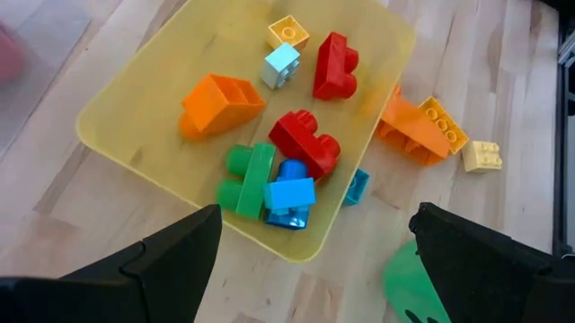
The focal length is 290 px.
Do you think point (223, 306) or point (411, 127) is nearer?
point (223, 306)

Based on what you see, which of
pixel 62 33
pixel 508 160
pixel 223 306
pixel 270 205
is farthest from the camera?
pixel 508 160

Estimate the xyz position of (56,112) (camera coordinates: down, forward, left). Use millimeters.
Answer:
(-45, 247, 201)

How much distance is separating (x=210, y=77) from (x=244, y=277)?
0.545 feet

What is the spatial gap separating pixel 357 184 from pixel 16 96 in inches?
12.04

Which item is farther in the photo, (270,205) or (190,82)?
(190,82)

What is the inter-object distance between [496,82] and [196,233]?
1.477 feet

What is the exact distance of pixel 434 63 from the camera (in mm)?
371

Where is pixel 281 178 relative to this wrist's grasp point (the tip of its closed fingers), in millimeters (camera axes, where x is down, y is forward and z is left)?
(-8, 136, 17)

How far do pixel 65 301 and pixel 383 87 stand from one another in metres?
0.29

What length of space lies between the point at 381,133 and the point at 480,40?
0.793ft

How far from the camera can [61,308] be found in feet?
0.14

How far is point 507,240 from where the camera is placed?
0.07m

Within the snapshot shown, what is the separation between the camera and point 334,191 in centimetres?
24.5

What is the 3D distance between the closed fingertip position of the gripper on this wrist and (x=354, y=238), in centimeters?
18.4

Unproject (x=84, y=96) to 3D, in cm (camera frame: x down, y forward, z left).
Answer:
(-6.1, 25.6, 18.2)

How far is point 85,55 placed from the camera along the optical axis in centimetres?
26.7

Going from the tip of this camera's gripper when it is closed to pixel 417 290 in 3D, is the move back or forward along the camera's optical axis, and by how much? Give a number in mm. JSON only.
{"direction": "forward", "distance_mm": 107}

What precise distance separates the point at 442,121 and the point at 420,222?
259mm

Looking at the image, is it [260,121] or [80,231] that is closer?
[80,231]

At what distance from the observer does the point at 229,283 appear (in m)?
0.24

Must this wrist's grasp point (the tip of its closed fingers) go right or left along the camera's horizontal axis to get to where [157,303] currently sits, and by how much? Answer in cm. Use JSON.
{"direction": "left", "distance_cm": 4.1}

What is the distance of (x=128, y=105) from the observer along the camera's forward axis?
0.26 meters

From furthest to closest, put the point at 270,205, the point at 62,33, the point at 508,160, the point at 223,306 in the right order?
the point at 508,160 → the point at 62,33 → the point at 223,306 → the point at 270,205

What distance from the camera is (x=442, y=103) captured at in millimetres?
354

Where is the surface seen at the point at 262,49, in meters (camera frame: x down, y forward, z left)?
(-0.124, 0.313, 0.029)

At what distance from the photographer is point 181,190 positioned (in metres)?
0.25
